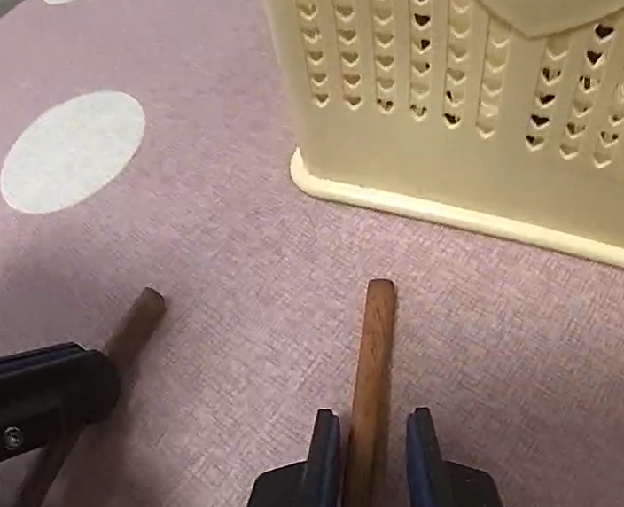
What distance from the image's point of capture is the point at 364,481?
0.382ft

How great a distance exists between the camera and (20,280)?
6.65 inches

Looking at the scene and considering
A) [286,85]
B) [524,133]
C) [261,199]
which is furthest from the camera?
[261,199]

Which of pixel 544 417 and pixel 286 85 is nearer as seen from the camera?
pixel 544 417

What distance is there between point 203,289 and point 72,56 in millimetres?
176

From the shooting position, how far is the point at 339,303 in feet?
0.49

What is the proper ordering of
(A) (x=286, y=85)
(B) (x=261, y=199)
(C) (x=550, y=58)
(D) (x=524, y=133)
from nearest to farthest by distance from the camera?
1. (C) (x=550, y=58)
2. (D) (x=524, y=133)
3. (A) (x=286, y=85)
4. (B) (x=261, y=199)

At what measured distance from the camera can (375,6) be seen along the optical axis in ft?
0.36

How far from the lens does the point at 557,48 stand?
0.331ft

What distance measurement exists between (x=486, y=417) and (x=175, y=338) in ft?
0.28

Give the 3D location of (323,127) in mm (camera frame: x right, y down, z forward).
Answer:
(3, -35, 150)

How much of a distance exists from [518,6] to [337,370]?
9.6 cm

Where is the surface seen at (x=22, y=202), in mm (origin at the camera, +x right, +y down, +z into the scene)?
(-114, -21, 192)

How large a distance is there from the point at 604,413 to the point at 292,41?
0.12 metres

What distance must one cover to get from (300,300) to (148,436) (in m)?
0.06

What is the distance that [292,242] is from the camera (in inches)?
6.39

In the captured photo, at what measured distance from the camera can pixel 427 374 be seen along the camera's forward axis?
133 millimetres

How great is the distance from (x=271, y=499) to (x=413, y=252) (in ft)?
0.29

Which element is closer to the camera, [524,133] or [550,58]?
[550,58]

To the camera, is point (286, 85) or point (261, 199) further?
point (261, 199)

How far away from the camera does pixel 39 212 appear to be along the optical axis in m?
0.19

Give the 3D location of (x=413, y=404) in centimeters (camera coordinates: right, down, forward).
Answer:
(2.5, 3.7, 12.8)

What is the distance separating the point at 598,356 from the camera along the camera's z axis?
0.13 m
